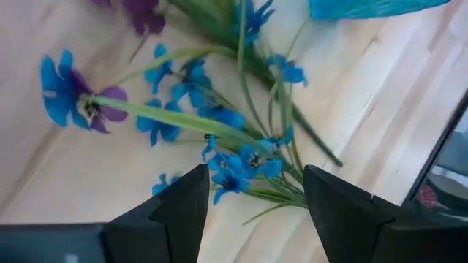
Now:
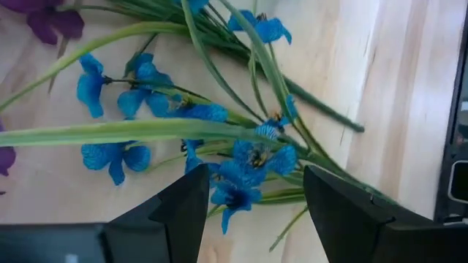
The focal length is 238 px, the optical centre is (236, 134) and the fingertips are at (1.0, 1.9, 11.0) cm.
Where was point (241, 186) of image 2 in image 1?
[238, 176]
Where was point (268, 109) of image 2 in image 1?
[273, 126]
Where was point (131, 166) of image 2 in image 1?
[163, 136]
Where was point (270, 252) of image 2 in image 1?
[242, 225]
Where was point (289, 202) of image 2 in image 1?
[265, 199]
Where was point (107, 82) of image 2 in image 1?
[168, 73]
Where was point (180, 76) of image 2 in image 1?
[218, 81]
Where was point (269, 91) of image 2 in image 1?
[278, 114]
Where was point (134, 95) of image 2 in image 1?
[183, 87]
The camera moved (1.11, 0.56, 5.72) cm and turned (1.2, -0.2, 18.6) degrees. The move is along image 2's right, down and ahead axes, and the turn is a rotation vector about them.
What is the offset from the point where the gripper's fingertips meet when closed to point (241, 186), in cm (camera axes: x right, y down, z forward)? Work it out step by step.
Same point in image 1: (238, 176)
Lens distortion: small
With the camera's turn undone = (238, 176) rotated by (-1.2, 0.2, -18.6) degrees = (253, 178)
Shift in x = 253 - 241 = 12 px
Pixels from centre = 253 - 236 = 17 px
Depth = (focal length * move right - pixels from centre * move ahead) / shift = (238 * 1.11 - 17 * 5.72) / 12 = (264.18 - 97.24) / 12 = 166.94 / 12 = 13.9 cm
Right of the camera = (x - centre x) * depth / focal length = (241 - 236) * 13.9 / 238 = 0.3 cm
Down from the camera = (y - centre y) * depth / focal length = (186 - 134) * 13.9 / 238 = 3.0 cm
From the fingertips = (right, down, depth) - fingertips = (0.3, 3.0, 13.9) - (1.0, 1.9, 11.0) = (-0.7, 1.1, 2.9) cm
Between the fingers? no
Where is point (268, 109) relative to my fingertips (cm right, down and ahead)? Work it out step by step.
Same point in image 1: (273, 126)
Lens distortion: small, but there's too little parallax to triangulate reliably
Depth by eye ≈ 20.2 cm
Right of the camera = (x - centre x) * depth / focal length = (268 - 236) * 20.2 / 238 = 2.7 cm
Down from the camera = (y - centre y) * depth / focal length = (109 - 134) * 20.2 / 238 = -2.1 cm
From the fingertips = (right, down, depth) - fingertips = (2.7, -2.1, 20.2) - (1.0, 1.9, 11.0) = (1.7, -4.0, 9.2) cm
Between the fingers? no
